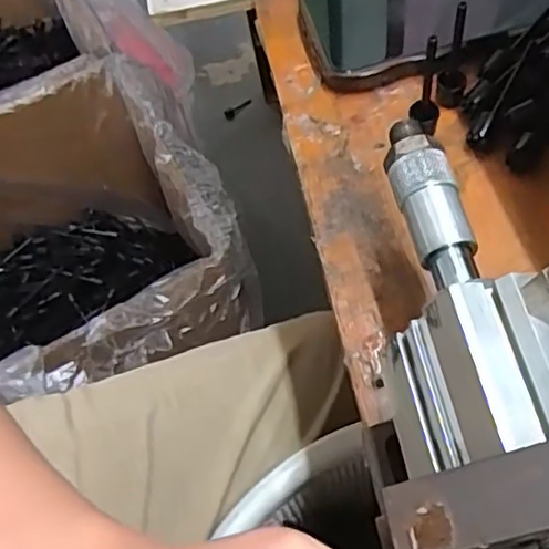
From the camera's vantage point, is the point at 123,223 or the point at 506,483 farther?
the point at 123,223

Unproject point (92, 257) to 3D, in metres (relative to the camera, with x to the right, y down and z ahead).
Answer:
(-0.236, -0.024, 0.895)

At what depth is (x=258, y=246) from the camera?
1293 mm

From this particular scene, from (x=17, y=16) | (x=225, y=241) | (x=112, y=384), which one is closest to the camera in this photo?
(x=112, y=384)

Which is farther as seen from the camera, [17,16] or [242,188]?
[242,188]

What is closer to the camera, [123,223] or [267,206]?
[123,223]

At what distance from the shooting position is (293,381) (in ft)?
1.535

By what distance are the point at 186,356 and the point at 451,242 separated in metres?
0.305

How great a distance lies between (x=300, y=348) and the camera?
0.478 metres

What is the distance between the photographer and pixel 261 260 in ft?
4.245

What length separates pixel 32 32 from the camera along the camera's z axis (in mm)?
998

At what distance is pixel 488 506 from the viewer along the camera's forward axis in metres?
0.168

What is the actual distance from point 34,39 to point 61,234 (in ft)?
1.029

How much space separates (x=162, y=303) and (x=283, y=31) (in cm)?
29.3

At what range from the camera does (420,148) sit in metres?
0.250

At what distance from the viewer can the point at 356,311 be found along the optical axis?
0.305 metres

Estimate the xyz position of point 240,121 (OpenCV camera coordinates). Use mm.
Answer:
(-64, -296, 1291)

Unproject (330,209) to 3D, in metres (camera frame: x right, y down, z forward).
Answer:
(0.028, -0.032, 0.330)

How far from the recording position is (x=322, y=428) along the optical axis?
0.456 metres

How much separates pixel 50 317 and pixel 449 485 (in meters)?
0.751

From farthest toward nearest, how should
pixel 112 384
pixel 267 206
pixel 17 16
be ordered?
pixel 267 206 → pixel 17 16 → pixel 112 384

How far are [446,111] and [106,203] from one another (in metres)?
0.641

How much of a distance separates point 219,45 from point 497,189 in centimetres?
117.0
